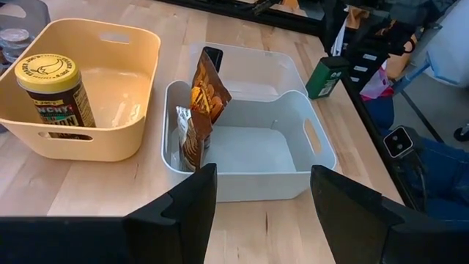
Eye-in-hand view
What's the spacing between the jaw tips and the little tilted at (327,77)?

38.5 cm

